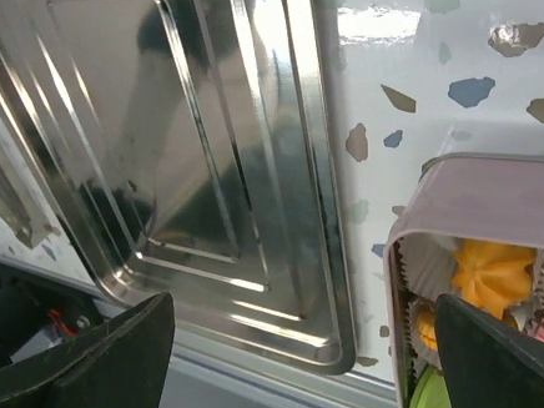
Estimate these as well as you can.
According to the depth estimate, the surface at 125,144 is 13.1 inches from the camera.
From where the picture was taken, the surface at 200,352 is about 17.9 inches away.
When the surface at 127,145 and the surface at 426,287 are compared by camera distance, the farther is the surface at 127,145.
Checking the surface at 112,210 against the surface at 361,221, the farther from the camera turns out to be the surface at 112,210.
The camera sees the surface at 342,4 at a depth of 8.1 inches.
